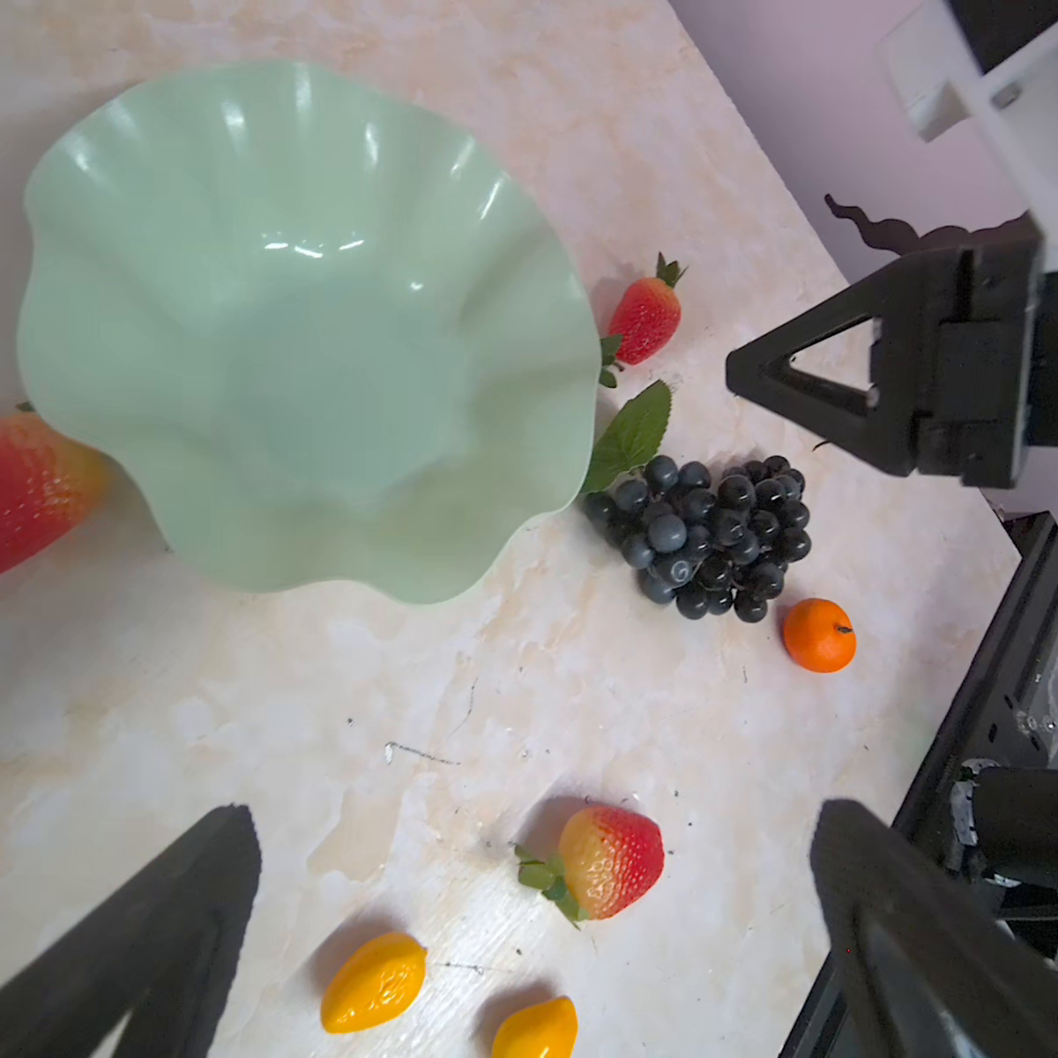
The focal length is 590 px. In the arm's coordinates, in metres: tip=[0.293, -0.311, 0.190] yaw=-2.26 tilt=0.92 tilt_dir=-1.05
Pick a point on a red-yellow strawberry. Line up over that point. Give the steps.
Red-yellow strawberry: at (24, 487)
Where the gripper would land: (344, 791)
Offset right in the image ≈ -0.122 m
Offset up in the image ≈ 0.095 m
Image right, in the arm's axes = (cos(yaw), sin(yaw)) = (cos(-2.26), sin(-2.26)) = (-0.636, -0.772)
Image up, in the arm's axes = (-sin(yaw), cos(yaw)) = (0.772, -0.636)
Move = offset right * image right + offset up * image up = -0.122 * (-0.636, -0.772) + 0.095 * (0.772, -0.636) = (0.151, 0.034) m
Target = tip + move = (0.293, -0.311) + (0.151, 0.034) = (0.444, -0.277) m
Distance to move = sqrt(0.151^2 + 0.034^2) = 0.155 m
Lined up to begin with (within 0.02 m)? 0.155 >= 0.02, so no
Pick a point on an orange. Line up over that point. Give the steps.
Orange: at (817, 622)
Where the gripper would land: (344, 791)
Offset right in the image ≈ 0.266 m
Offset up in the image ≈ 0.080 m
Image right, in the arm's axes = (cos(yaw), sin(yaw)) = (cos(-2.26), sin(-2.26)) = (-0.636, -0.772)
Image up, in the arm's axes = (-sin(yaw), cos(yaw)) = (0.772, -0.636)
Move = offset right * image right + offset up * image up = 0.266 * (-0.636, -0.772) + 0.080 * (0.772, -0.636) = (-0.107, -0.256) m
Target = tip + move = (0.293, -0.311) + (-0.107, -0.256) = (0.186, -0.567) m
Distance to move = sqrt((-0.107)^2 + (-0.256)^2) = 0.277 m
Lined up to begin with (within 0.02 m)? 0.277 >= 0.02, so no
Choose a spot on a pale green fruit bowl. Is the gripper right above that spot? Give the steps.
Pale green fruit bowl: at (312, 332)
Where the gripper would land: (344, 791)
Offset right in the image ≈ -0.037 m
Offset up in the image ≈ 0.196 m
Image right, in the arm's axes = (cos(yaw), sin(yaw)) = (cos(-2.26), sin(-2.26)) = (-0.636, -0.772)
Image up, in the arm's axes = (-sin(yaw), cos(yaw)) = (0.772, -0.636)
Move = offset right * image right + offset up * image up = -0.037 * (-0.636, -0.772) + 0.196 * (0.772, -0.636) = (0.175, -0.096) m
Target = tip + move = (0.293, -0.311) + (0.175, -0.096) = (0.468, -0.407) m
Distance to move = sqrt(0.175^2 + (-0.096)^2) = 0.200 m
Lined up (within 0.02 m)? 0.200 >= 0.02, so no
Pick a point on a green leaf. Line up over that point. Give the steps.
Green leaf: at (629, 443)
Where the gripper would land: (344, 791)
Offset right in the image ≈ 0.125 m
Offset up in the image ≈ 0.156 m
Image right, in the arm's axes = (cos(yaw), sin(yaw)) = (cos(-2.26), sin(-2.26)) = (-0.636, -0.772)
Image up, in the arm's axes = (-sin(yaw), cos(yaw)) = (0.772, -0.636)
Move = offset right * image right + offset up * image up = 0.125 * (-0.636, -0.772) + 0.156 * (0.772, -0.636) = (0.041, -0.196) m
Target = tip + move = (0.293, -0.311) + (0.041, -0.196) = (0.334, -0.507) m
Distance to move = sqrt(0.041^2 + (-0.196)^2) = 0.200 m
Lined up to begin with (within 0.02 m)? 0.200 >= 0.02, so no
